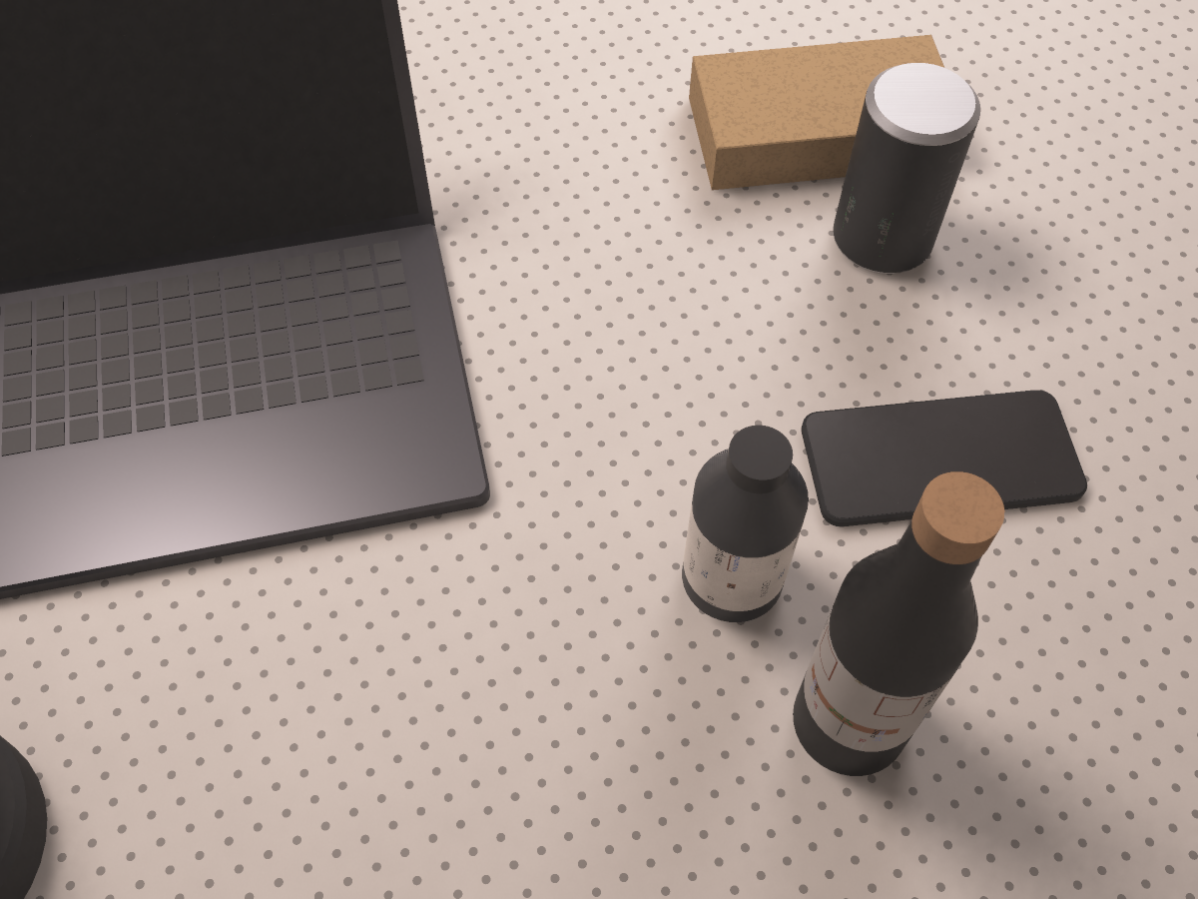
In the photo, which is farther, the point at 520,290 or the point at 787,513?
the point at 520,290

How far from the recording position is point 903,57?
86.2 centimetres

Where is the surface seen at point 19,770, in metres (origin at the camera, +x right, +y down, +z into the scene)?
(-0.280, 0.155, 0.609)

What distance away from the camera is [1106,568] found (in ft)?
2.315

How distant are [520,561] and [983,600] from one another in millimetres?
257

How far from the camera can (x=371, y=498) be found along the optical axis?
711mm

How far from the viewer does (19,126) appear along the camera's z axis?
2.368 feet

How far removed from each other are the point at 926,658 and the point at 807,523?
0.676 feet

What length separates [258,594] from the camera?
693mm

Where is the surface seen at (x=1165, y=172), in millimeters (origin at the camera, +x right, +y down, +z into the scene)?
(387, -189, 862)

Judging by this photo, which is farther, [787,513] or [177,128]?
[177,128]

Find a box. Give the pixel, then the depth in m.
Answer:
[789,107], 0.836 m

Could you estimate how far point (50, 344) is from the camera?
0.765 m

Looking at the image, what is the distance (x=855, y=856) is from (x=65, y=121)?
0.592 meters

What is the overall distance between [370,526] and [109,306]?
22.8cm

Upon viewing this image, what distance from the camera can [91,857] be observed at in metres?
0.619

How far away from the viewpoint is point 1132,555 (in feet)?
2.329

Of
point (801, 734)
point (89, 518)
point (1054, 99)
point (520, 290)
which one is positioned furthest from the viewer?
point (1054, 99)

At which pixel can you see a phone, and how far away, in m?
(933, 441), 0.739 m
